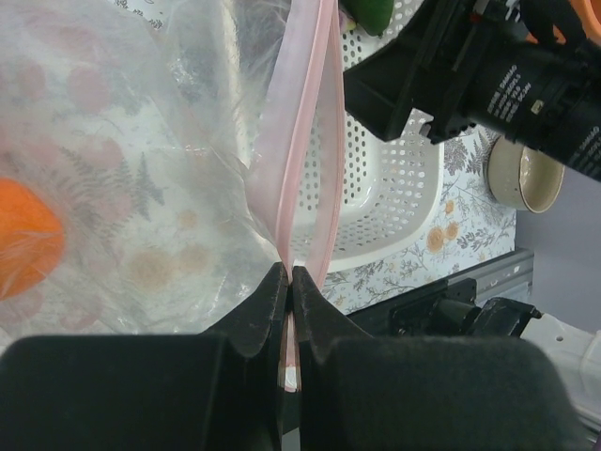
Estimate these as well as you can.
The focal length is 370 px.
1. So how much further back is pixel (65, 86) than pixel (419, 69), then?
57 mm
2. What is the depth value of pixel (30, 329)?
291 mm
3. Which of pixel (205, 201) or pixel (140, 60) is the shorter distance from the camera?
Pixel (140, 60)
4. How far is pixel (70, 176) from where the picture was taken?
292 mm
